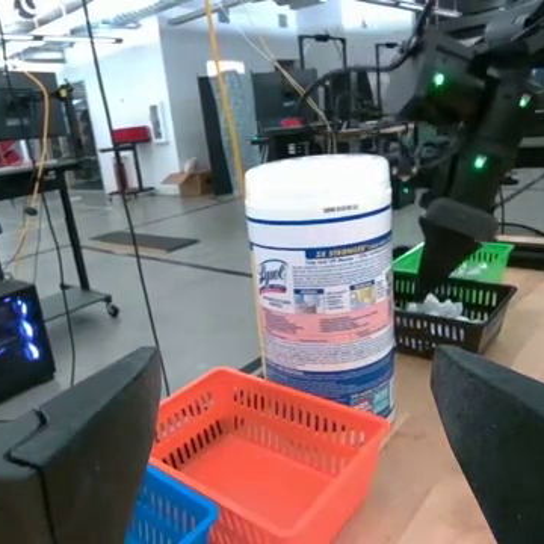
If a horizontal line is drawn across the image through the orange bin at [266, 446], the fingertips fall above it.
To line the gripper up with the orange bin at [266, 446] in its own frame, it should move 0.1 in to the right and 7.8 in down.
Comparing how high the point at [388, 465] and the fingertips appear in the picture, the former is lower.
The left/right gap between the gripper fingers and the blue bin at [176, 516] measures 2.0 in to the left.
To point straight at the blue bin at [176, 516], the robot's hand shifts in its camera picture down.
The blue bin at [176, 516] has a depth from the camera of 10.7 in.
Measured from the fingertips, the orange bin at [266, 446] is 11.5 in away.
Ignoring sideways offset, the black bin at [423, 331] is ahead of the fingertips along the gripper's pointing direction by 13.1 in.
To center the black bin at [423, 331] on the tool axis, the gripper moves 6.2 in to the right and 6.2 in down.
